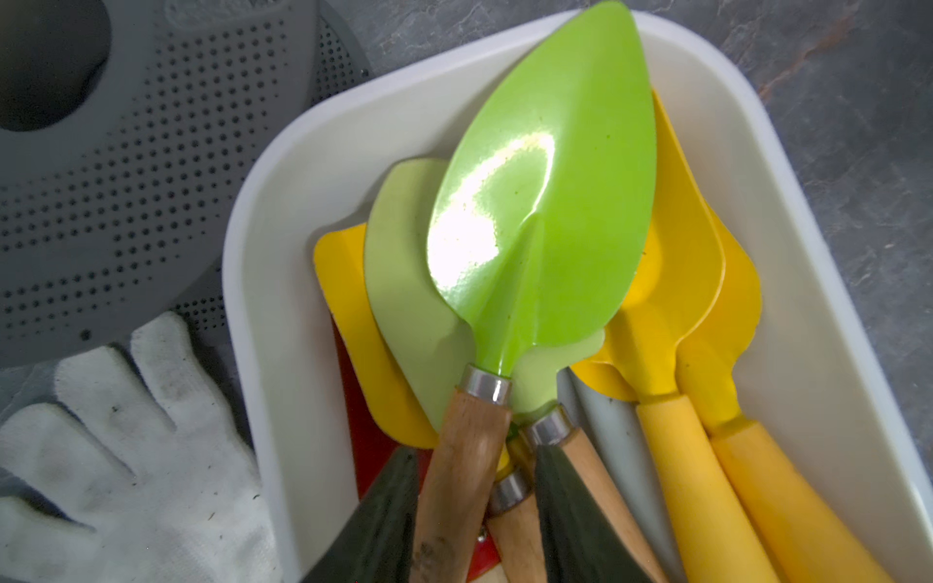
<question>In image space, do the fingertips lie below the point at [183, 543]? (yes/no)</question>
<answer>No</answer>
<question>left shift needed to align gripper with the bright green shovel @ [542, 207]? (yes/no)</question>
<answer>No</answer>
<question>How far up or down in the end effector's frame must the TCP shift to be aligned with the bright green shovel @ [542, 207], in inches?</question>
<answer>2.3 in up</answer>
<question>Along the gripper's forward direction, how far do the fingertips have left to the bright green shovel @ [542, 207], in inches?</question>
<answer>1.8 in</answer>
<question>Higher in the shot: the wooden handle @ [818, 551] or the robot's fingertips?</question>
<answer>The robot's fingertips</answer>
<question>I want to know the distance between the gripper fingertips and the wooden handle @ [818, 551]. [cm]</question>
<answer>9.9 cm</answer>
